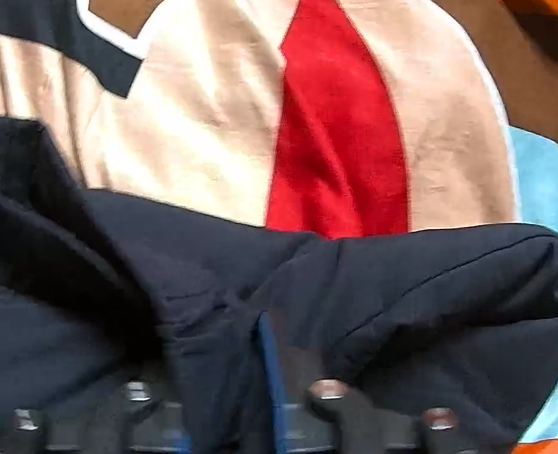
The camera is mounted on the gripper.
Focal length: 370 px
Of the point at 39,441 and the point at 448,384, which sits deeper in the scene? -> point at 448,384
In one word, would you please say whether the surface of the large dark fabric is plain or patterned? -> Plain
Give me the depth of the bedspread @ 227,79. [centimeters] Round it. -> 22
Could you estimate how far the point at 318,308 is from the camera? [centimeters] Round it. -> 12
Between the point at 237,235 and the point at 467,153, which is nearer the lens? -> point at 237,235
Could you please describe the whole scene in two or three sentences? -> A dark navy piece of fabric with folds and creases lies over a colourful printed cloth. The printed cloth shows areas of beige, red, brown, light blue and orange. Blurry dark parts with metal fasteners, likely belonging to the gripper, appear along the bottom edge.
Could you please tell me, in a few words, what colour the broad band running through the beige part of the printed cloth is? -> Bright red
